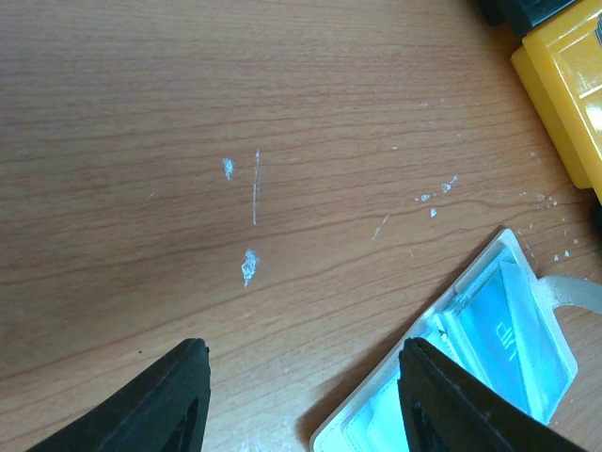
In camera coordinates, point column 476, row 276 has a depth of 187 millimetres.
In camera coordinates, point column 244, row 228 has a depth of 142 millimetres.
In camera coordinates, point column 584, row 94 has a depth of 198 millimetres.
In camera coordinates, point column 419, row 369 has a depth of 84 millimetres.
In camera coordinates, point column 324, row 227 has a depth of 158 millimetres.
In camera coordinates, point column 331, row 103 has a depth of 165 millimetres.
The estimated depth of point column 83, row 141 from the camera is 120 millimetres.
